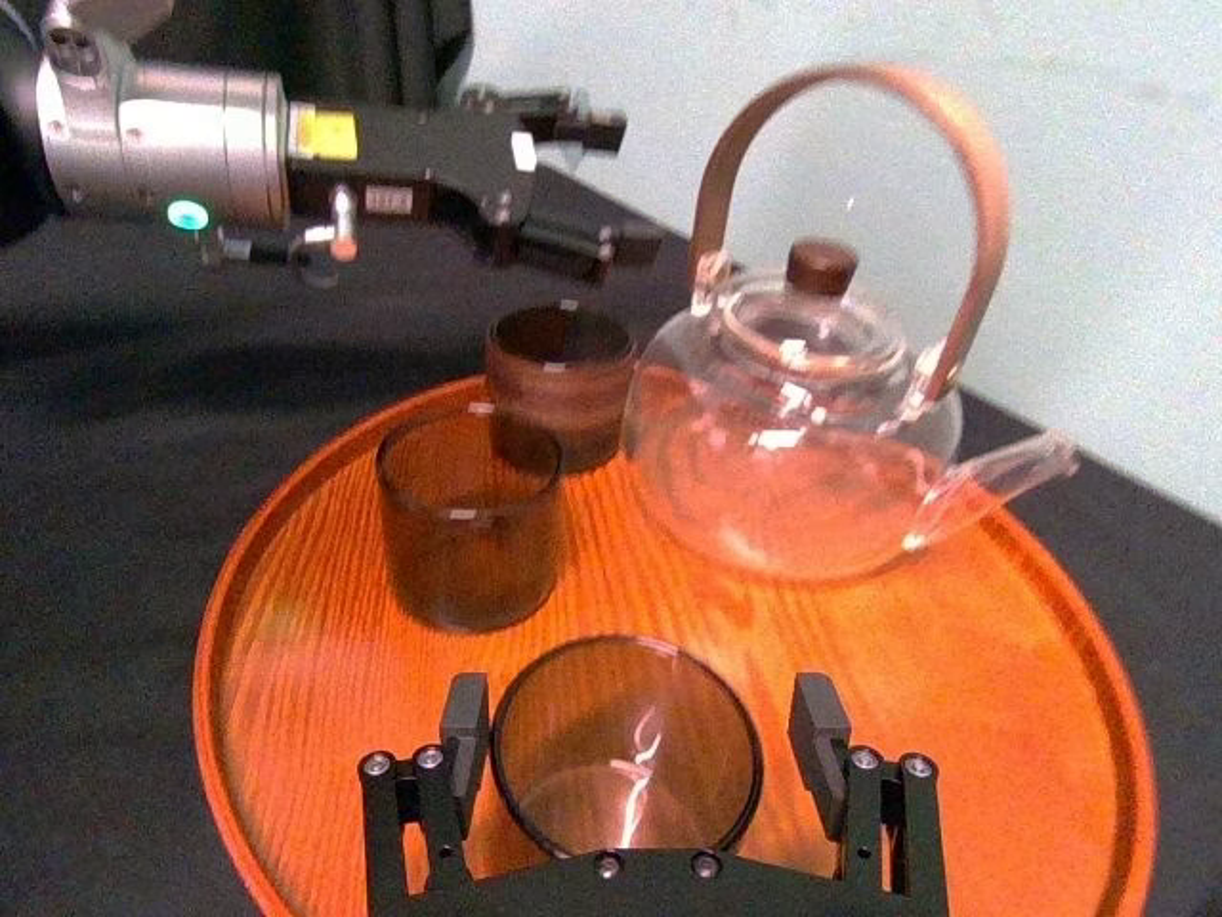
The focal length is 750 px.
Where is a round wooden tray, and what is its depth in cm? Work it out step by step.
Pixel: (969, 658)
Endpoints: (199, 647), (1110, 647)
Span in pixels = 1110 - 199 = 911 px
Real span ~ 32.3 cm
Distance from the camera = focal length * real span / span in pixels = 750 * 32.3 / 911 = 26.6 cm
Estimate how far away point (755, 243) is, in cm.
61.0
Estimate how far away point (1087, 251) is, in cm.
40.8
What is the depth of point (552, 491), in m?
0.26
